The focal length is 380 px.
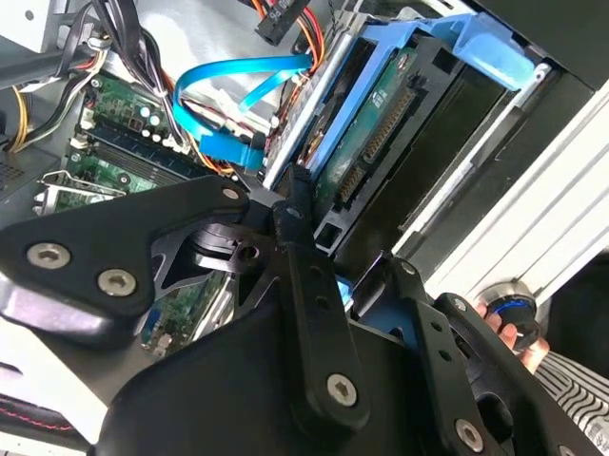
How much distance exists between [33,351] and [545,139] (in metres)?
0.20

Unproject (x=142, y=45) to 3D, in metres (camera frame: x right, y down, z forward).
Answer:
(-0.100, -0.113, 0.232)

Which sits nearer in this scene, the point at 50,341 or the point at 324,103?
the point at 50,341

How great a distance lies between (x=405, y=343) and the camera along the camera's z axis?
0.301 ft

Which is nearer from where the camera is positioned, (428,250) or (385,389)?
(385,389)

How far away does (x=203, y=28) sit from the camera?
300 millimetres

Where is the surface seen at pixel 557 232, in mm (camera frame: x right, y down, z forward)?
(279, 7, 409)

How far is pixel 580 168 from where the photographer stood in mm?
372

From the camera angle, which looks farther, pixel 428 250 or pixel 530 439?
pixel 428 250

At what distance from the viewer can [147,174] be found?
32.7 cm

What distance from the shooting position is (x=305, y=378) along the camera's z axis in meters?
0.06

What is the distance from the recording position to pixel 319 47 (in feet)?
0.73

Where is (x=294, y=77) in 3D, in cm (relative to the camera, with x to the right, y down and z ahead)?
(-0.5, -9.9, 24.9)

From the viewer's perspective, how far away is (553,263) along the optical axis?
431 mm

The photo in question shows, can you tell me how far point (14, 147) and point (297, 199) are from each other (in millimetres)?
302

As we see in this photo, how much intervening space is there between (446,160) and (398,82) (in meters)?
0.03

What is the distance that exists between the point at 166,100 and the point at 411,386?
0.793ft

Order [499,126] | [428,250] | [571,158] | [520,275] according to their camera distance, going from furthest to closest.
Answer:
[520,275] > [571,158] > [428,250] > [499,126]

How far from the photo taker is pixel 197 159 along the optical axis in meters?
0.32

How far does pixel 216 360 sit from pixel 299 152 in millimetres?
145

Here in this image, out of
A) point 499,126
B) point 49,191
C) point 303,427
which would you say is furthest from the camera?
point 49,191

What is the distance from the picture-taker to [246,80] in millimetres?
319

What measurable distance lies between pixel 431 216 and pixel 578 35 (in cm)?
9.7
